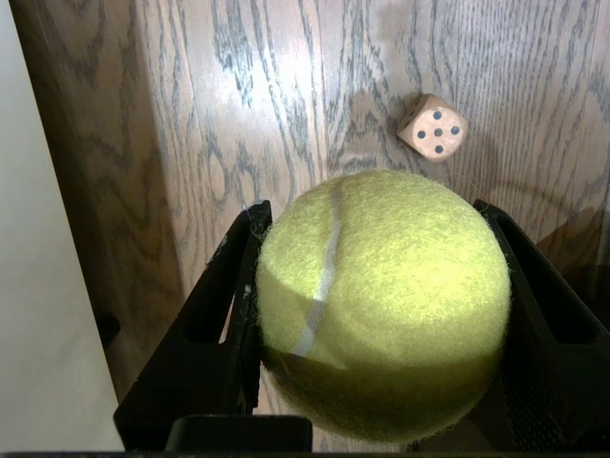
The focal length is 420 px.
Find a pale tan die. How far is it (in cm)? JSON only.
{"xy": [431, 127], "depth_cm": 36.9}
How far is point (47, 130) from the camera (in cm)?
42.1
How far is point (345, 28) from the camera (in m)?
0.38
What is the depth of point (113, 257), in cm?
47.7
